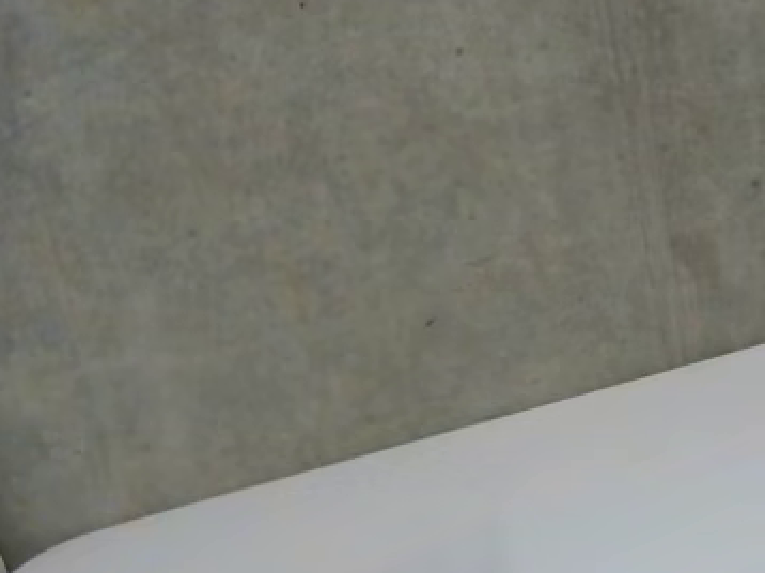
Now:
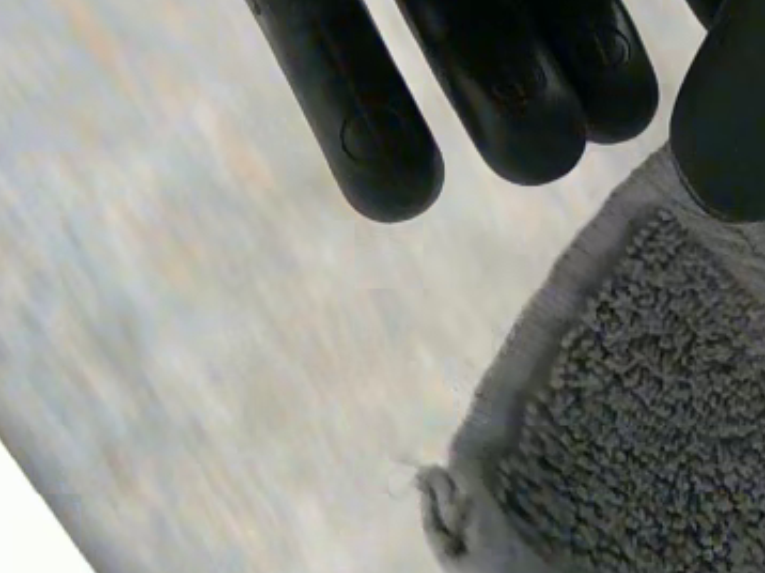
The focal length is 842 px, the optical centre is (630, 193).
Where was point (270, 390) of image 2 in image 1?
[145, 172]
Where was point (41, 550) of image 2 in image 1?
out of view
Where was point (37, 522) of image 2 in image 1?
out of view
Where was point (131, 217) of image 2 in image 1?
out of view
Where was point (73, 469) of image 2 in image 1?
out of view
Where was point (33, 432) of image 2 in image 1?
out of view
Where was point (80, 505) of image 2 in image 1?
out of view
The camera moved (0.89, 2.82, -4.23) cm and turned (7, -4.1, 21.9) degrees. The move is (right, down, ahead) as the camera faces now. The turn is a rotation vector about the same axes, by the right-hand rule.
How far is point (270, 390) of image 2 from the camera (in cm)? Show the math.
Same point in image 1: (145, 172)
Lens distortion: small
With the camera's turn undone = (145, 172) rotated by (-7, 4.1, -21.9) degrees = (259, 440)
Disparity in y = 440 - 390 = 50 px
Pixels from centre = 440 - 193 = 247 px
Depth = (focal length · move down - pixels from centre · move ahead) / disparity = (842 · 2.82 - 247 · (-4.23)) / 50 = (2374.44 - (-1044.81)) / 50 = 3419.25 / 50 = 68.4 cm
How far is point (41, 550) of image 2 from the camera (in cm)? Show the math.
Same point in image 1: out of view, so can't triangulate
Estimated depth ≈ 64.6 cm
